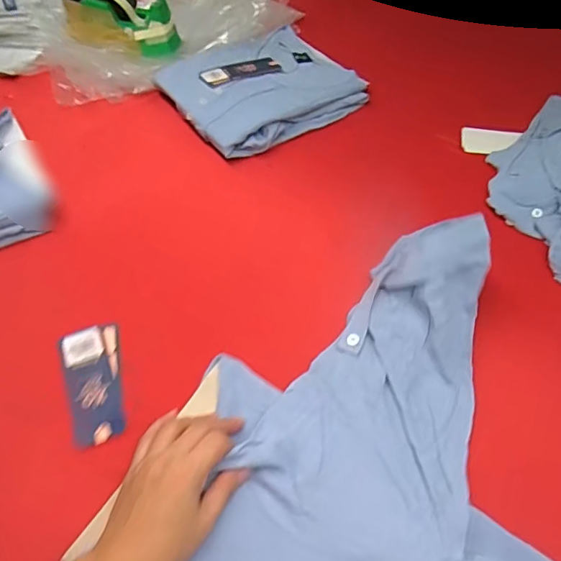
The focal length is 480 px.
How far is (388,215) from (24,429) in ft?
1.488

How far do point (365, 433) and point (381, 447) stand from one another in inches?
0.70

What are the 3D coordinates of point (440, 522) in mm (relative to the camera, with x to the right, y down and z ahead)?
(121, 183, 363)

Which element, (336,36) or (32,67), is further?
(336,36)

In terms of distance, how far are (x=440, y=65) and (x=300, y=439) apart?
2.521ft

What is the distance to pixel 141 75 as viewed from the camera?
0.736m

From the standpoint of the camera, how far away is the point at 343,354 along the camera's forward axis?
469 mm

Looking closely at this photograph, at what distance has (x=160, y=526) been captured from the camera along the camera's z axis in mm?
338

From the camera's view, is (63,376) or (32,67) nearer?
(63,376)

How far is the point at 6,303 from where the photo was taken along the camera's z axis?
20.13 inches

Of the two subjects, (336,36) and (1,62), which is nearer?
(1,62)

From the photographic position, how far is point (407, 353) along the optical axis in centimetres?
45.9

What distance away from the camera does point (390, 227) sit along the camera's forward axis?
584 millimetres

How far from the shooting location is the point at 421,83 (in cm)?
78.2

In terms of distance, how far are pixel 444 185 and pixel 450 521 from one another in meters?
0.398

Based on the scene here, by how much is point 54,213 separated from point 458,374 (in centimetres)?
48.7

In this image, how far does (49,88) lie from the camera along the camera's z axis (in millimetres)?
749

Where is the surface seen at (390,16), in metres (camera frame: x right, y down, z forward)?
(0.231, -0.551, 1.006)

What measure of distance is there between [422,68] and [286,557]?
2.648 feet

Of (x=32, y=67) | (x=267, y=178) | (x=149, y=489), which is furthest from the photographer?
(x=32, y=67)

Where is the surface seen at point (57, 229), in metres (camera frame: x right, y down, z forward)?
(-0.263, -0.060, 0.566)

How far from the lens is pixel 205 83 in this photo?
2.282ft

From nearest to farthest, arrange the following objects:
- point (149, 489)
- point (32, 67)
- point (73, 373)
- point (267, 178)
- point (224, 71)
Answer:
point (149, 489) → point (73, 373) → point (267, 178) → point (224, 71) → point (32, 67)
